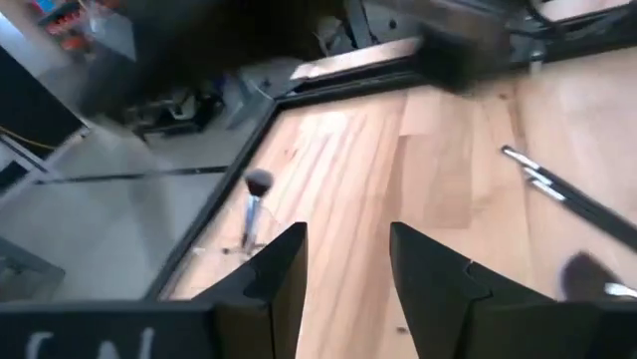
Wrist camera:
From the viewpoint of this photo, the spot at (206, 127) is 2875 mm away.
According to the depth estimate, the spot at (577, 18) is 424 mm from the camera.
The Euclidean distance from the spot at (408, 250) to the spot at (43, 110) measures 4773 mm.
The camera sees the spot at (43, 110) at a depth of 3581 mm.
